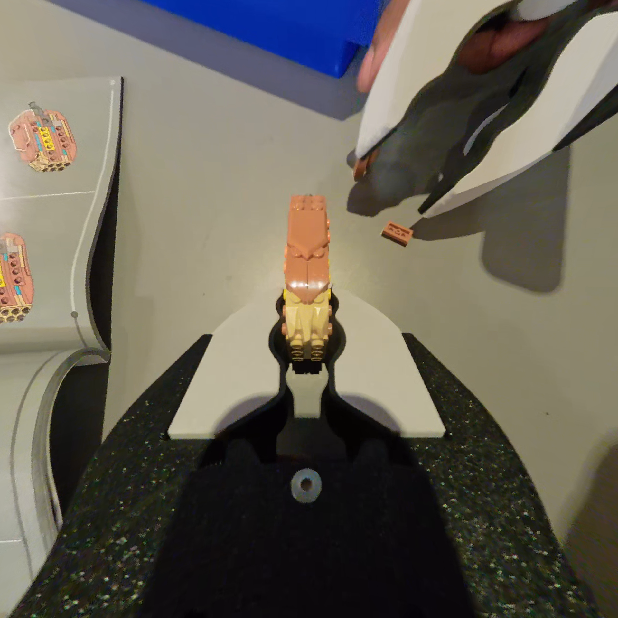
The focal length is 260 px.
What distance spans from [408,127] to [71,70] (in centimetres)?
23.4

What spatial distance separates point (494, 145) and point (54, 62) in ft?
0.930

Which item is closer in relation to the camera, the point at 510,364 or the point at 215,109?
the point at 510,364

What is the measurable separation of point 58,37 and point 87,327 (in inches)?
8.68

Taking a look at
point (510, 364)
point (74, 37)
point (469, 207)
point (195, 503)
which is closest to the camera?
point (195, 503)

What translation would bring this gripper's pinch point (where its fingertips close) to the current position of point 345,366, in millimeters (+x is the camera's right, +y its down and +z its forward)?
(12, 27, -64)

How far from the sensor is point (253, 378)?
77 millimetres

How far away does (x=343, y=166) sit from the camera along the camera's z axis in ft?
0.549

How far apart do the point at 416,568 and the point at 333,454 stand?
0.097 metres

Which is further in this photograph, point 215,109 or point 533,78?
point 215,109

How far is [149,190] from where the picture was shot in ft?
0.527

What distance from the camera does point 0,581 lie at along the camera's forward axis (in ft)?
0.344

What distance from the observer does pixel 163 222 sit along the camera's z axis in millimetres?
156

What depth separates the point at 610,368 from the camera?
0.143 metres

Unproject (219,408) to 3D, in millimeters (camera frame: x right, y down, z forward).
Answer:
(-24, 26, 68)

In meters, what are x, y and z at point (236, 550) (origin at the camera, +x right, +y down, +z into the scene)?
(-0.012, 0.039, 0.042)

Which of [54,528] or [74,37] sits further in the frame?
[74,37]

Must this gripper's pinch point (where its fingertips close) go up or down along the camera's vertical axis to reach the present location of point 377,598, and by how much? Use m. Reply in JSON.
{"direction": "down", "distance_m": 0.051}

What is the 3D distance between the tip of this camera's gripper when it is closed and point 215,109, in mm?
143

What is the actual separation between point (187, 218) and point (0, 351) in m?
0.113

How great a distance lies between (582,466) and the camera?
0.434 feet

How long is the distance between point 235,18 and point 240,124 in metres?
0.072

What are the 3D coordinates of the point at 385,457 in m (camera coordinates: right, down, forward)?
(0.017, 0.033, 0.058)

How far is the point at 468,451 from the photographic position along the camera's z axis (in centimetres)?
5.9

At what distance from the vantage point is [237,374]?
7.8cm

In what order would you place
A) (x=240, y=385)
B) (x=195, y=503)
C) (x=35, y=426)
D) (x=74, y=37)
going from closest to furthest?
1. (x=195, y=503)
2. (x=240, y=385)
3. (x=35, y=426)
4. (x=74, y=37)

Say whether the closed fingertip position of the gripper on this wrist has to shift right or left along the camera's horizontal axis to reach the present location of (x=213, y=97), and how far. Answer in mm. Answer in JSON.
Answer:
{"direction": "left", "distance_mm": 64}
